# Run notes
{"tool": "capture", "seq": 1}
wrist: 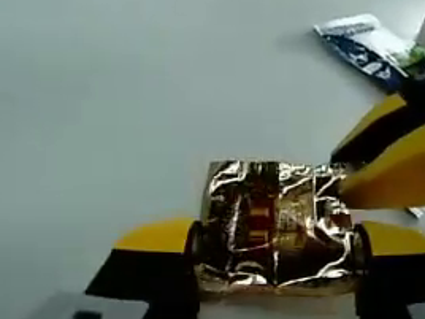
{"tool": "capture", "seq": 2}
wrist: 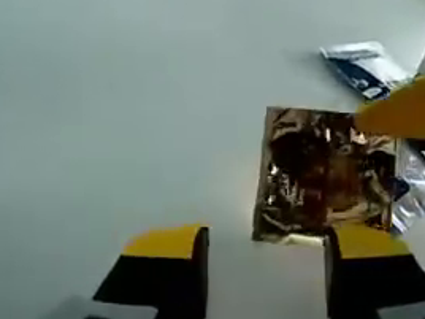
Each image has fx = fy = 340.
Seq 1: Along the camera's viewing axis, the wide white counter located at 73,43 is 0.202m out.
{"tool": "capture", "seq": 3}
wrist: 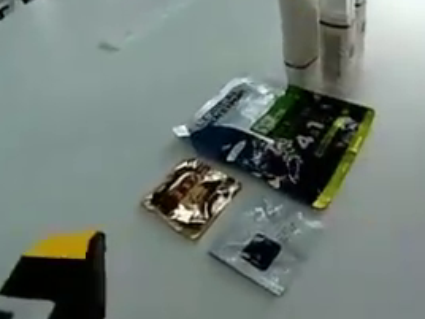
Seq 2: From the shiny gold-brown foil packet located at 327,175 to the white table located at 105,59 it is 0.161m.
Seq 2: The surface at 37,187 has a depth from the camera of 0.143m.
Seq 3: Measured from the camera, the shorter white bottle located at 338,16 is 0.248m away.
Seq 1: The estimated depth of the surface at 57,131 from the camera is 0.158m.
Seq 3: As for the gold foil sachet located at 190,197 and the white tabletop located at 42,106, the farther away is the white tabletop.
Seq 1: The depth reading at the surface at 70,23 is 0.215m.
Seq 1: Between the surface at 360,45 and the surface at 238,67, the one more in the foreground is the surface at 238,67.
